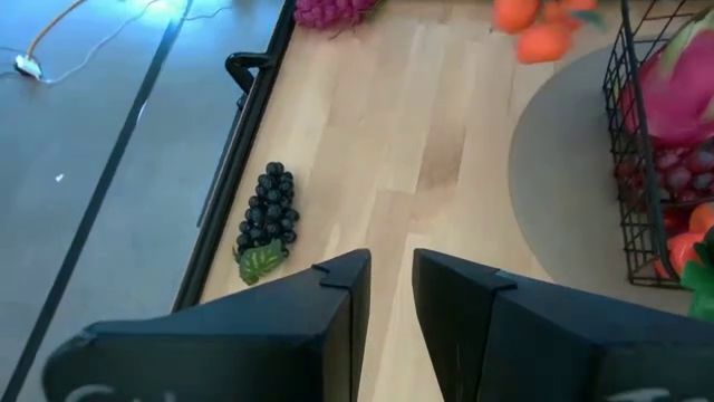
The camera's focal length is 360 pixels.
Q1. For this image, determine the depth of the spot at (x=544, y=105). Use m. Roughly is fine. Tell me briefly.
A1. Relative to the camera, the spot at (x=544, y=105) sits at a depth of 0.5 m.

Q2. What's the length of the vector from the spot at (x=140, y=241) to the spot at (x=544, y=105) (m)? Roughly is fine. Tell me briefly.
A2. The distance of the spot at (x=140, y=241) from the spot at (x=544, y=105) is about 1.5 m.

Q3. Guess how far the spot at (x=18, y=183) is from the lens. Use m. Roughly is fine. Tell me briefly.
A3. From where the picture was taken, the spot at (x=18, y=183) is about 1.7 m away.

